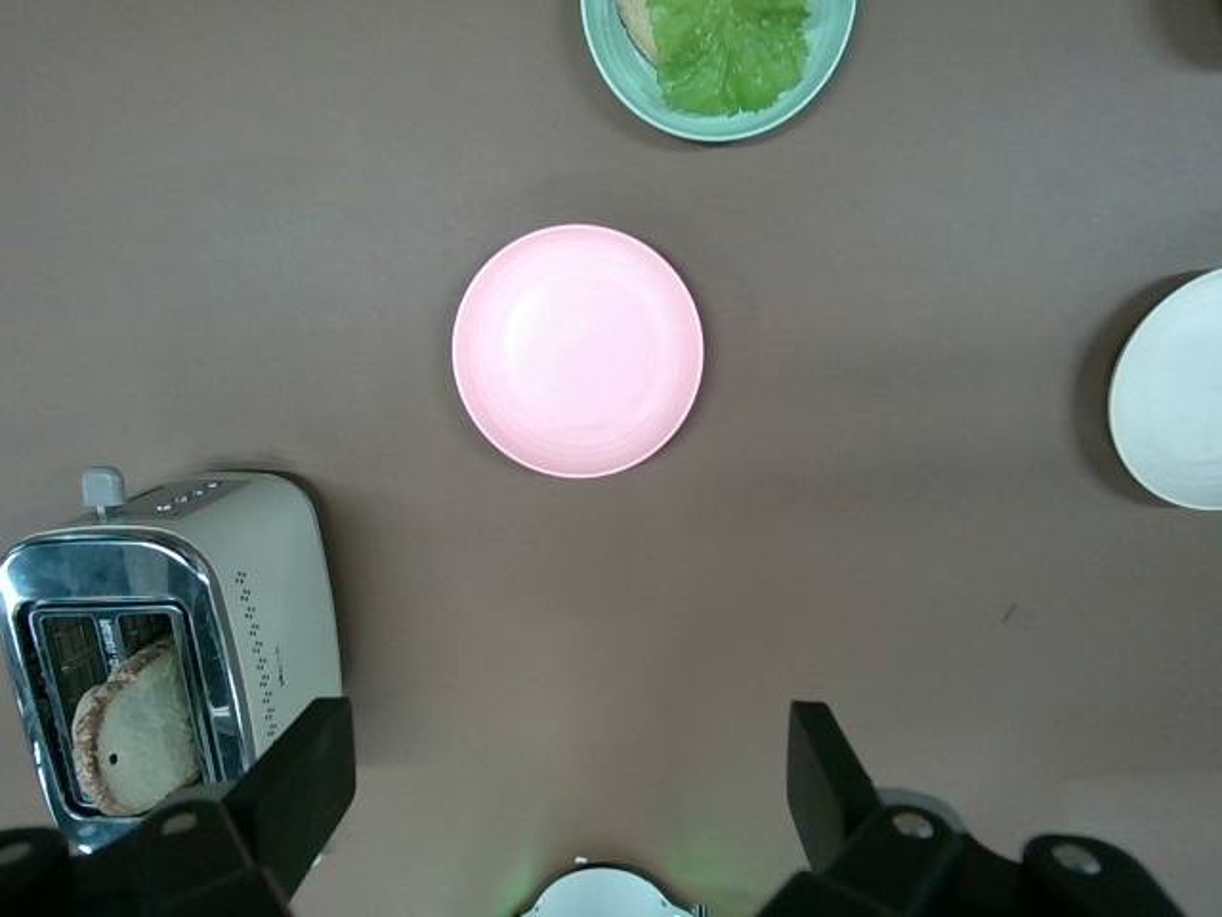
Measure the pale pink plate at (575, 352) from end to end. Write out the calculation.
Actual size ≈ 20.1 cm
Edges: (577, 224), (577, 478)
Size in the image = 478 - 224 = 254 px
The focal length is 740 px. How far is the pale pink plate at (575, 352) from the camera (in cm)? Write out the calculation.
Depth = focal length · actual size / size in the image = 740 · 20.1 / 254 = 58.6 cm
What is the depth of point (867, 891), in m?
0.09
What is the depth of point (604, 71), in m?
0.55
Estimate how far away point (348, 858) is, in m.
0.72
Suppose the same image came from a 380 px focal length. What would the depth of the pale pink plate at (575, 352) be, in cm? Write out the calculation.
Depth = focal length · actual size / size in the image = 380 · 20.1 / 254 = 30.1 cm
